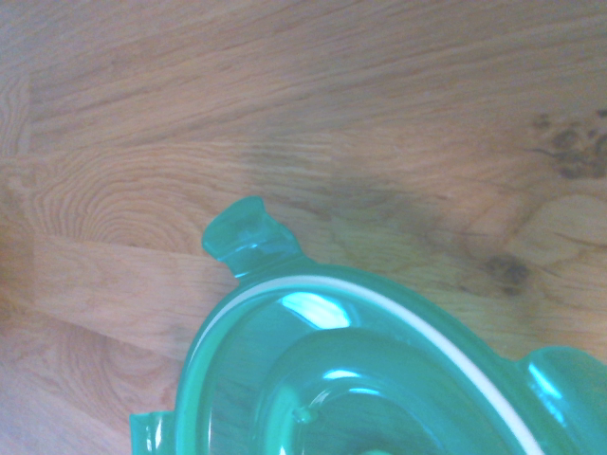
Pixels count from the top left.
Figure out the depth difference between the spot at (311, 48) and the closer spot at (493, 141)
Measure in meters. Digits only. 0.044
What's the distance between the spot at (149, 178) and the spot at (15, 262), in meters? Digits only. 0.169
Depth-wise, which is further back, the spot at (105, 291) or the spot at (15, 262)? spot at (15, 262)
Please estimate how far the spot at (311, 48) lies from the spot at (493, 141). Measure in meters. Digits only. 0.078
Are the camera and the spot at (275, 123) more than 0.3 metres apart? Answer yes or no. no
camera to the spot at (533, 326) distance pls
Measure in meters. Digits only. 0.159
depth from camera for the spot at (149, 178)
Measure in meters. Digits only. 0.280
